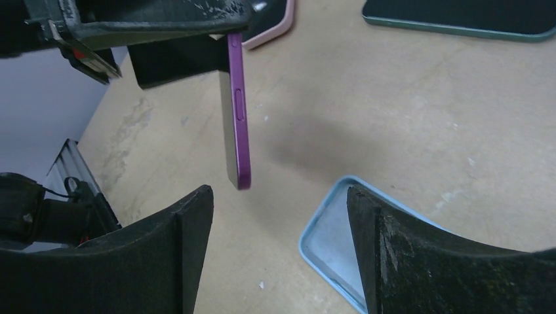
### Tell me how far into the scene the spot at (405, 116) sits, measured from the camera. Round it.
9 in

### Compute the norm of the vector from the spot at (109, 245) to the spot at (204, 289). Round it.
9 in

### Which one is farther, camera-wise: the spot at (109, 245) or the spot at (142, 180)?
the spot at (142, 180)

